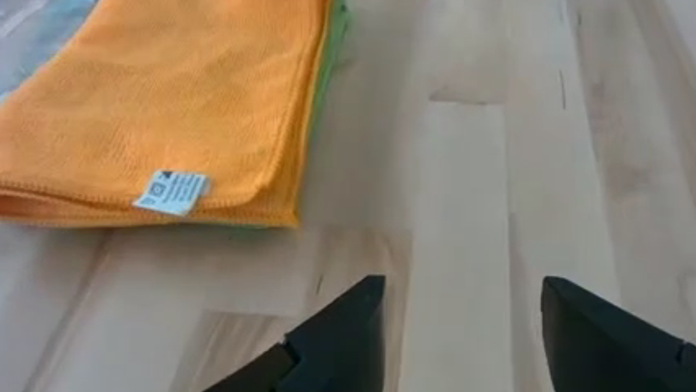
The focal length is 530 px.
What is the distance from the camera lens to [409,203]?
25.2 centimetres

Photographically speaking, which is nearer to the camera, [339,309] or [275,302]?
[339,309]

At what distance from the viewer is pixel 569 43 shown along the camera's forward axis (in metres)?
0.32

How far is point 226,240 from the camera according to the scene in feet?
0.82

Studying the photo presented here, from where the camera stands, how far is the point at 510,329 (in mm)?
203

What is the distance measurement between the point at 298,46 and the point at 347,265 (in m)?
0.12

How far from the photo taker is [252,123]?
0.26 meters

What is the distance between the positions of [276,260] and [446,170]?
0.307 feet

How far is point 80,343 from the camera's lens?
0.737 feet

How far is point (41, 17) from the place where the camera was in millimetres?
398

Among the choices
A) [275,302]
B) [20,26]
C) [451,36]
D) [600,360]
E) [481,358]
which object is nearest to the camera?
[600,360]

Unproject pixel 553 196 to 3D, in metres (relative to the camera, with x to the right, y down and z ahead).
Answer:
(0.099, 0.000, 0.244)

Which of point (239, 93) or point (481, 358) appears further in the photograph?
point (239, 93)

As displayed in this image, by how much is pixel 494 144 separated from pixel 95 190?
187mm

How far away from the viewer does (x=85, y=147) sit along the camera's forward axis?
25.5 centimetres

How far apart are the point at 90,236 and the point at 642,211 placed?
0.26 m

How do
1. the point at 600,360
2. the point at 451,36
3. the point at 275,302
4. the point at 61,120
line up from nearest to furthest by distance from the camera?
1. the point at 600,360
2. the point at 275,302
3. the point at 61,120
4. the point at 451,36

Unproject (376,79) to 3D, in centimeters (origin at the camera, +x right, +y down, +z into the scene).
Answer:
(1.8, -6.9, 31.6)

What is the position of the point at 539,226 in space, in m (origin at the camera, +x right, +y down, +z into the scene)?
(0.088, 0.014, 0.234)

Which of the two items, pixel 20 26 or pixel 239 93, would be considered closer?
pixel 239 93

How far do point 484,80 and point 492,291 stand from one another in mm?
142

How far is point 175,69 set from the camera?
0.981 ft

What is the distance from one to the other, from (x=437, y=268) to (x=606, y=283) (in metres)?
0.07
